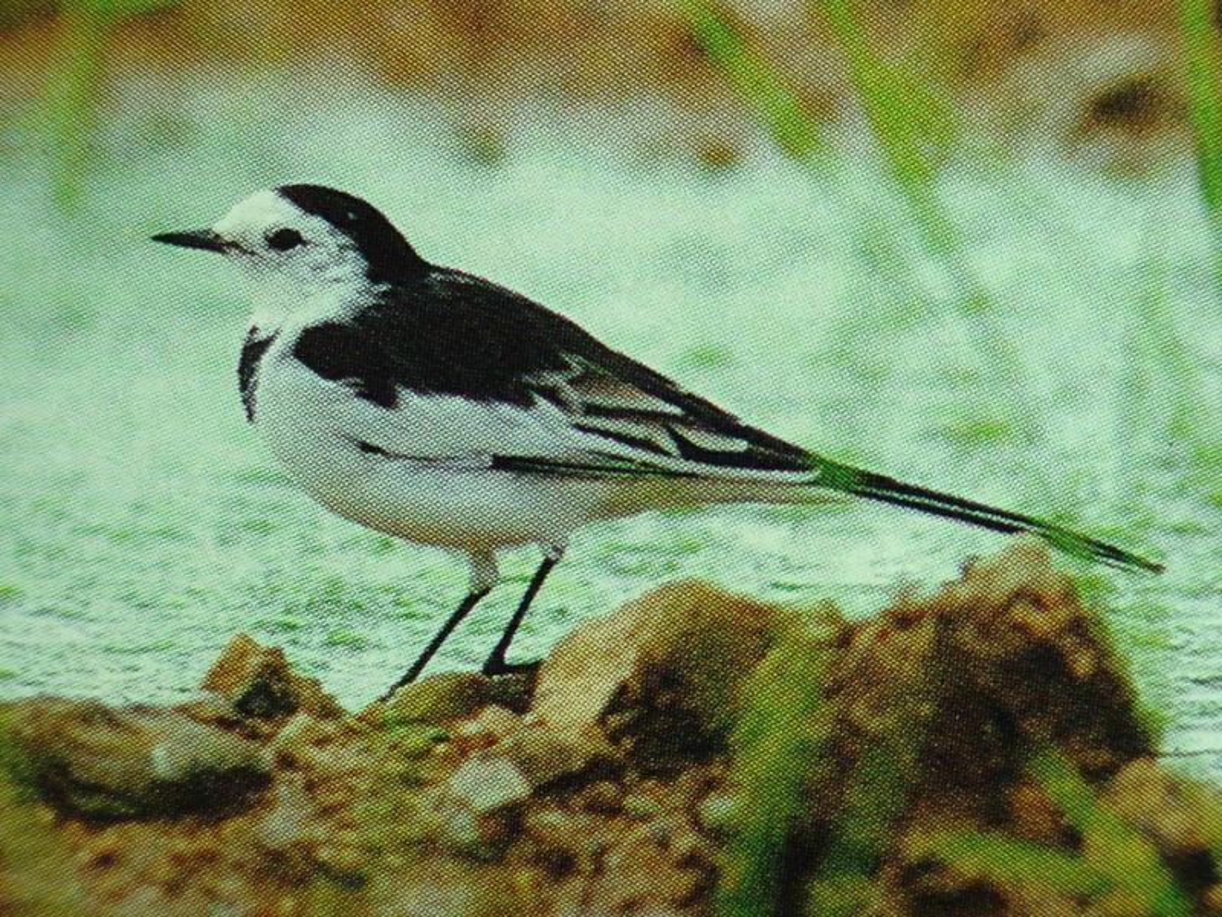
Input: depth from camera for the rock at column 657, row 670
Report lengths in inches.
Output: 23.8
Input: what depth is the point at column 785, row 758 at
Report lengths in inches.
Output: 23.4
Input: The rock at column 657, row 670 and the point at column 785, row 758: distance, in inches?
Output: 1.1
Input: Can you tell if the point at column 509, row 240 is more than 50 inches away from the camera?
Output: No.
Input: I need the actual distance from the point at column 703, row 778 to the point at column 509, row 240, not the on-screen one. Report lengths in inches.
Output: 7.2
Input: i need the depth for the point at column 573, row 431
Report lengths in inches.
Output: 24.9
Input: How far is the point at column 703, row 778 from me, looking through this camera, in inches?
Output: 23.7
